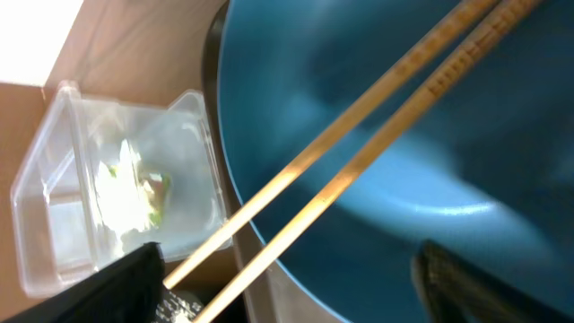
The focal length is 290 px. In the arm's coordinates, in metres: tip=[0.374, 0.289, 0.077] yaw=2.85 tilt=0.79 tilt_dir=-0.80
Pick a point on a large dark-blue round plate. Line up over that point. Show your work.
Large dark-blue round plate: pixel (467, 187)
Going straight down, the gripper lands at: (384, 218)
Error right in the picture ≈ 0.037 m
Error up in the picture ≈ 0.020 m
Picture right, in the arm's axes = (cos(yaw), sin(yaw)) = (cos(2.85), sin(2.85)) = (-0.958, 0.287)
Picture up, in the arm's axes = (-sin(yaw), cos(yaw)) = (-0.287, -0.958)
Move = error right · picture right + error up · picture up = 0.037 · (-0.958, 0.287) + 0.020 · (-0.287, -0.958) = (-0.041, -0.009) m
New position = tip + move = (0.374, 0.289) + (-0.041, -0.009) = (0.333, 0.280) m
Distance to move = √((-0.041)² + (-0.009)²) = 0.042 m
Lined up already (within 0.02 m)? 0.042 ≥ 0.02, so no
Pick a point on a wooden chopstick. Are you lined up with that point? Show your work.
Wooden chopstick: pixel (465, 13)
Going straight down, the gripper lands at: (384, 218)
Error right in the picture ≈ 0.036 m
Error up in the picture ≈ 0.092 m
Picture right, in the arm's axes = (cos(yaw), sin(yaw)) = (cos(2.85), sin(2.85)) = (-0.958, 0.287)
Picture up, in the arm's axes = (-sin(yaw), cos(yaw)) = (-0.287, -0.958)
Move = error right · picture right + error up · picture up = 0.036 · (-0.958, 0.287) + 0.092 · (-0.287, -0.958) = (-0.061, -0.078) m
New position = tip + move = (0.374, 0.289) + (-0.061, -0.078) = (0.313, 0.211) m
Distance to move = √((-0.061)² + (-0.078)²) = 0.099 m
Lined up (within 0.02 m)? 0.099 ≥ 0.02, so no
